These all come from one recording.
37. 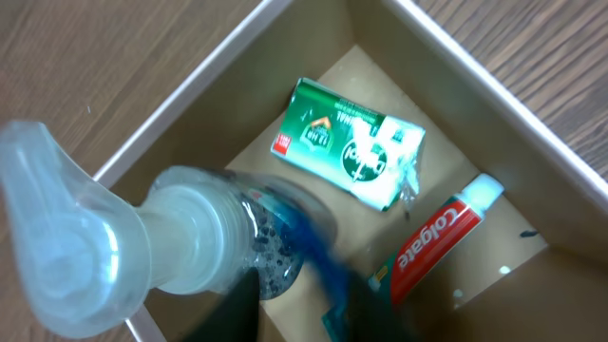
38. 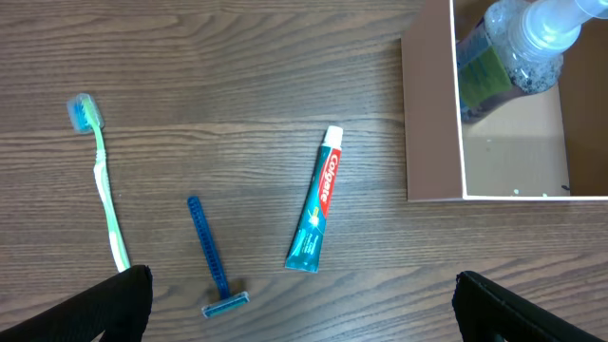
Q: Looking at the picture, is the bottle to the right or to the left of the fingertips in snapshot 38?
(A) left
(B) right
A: B
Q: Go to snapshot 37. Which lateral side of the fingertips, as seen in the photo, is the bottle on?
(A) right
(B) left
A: B
